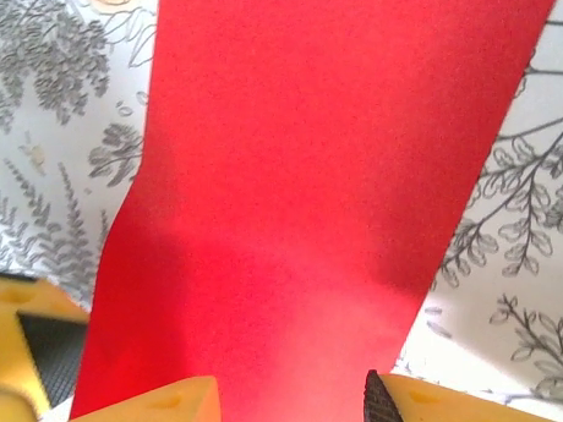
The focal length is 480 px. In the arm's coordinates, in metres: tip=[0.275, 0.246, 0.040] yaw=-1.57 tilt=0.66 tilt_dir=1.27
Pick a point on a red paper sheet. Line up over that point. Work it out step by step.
Red paper sheet: at (342, 60)
Spot straight below the gripper: (364, 336)
Offset right in the picture ~ -0.006 m
Offset up in the picture ~ 0.064 m
Picture right, in the arm's axes = (cos(yaw), sin(yaw)) = (cos(-1.57), sin(-1.57)) = (0.001, -1.000)
Picture up, in the arm's axes = (-sin(yaw), cos(yaw)) = (1.000, 0.001)
Move = offset right * picture right + offset up * picture up = -0.006 * (0.001, -1.000) + 0.064 * (1.000, 0.001) = (0.064, 0.006) m
New position = tip + move = (0.275, 0.246) + (0.064, 0.006) = (0.339, 0.252) m
Length of the move = sqrt(0.064**2 + 0.006**2) = 0.064 m
Lined up to begin with (within 0.02 m)? 0.064 >= 0.02, so no
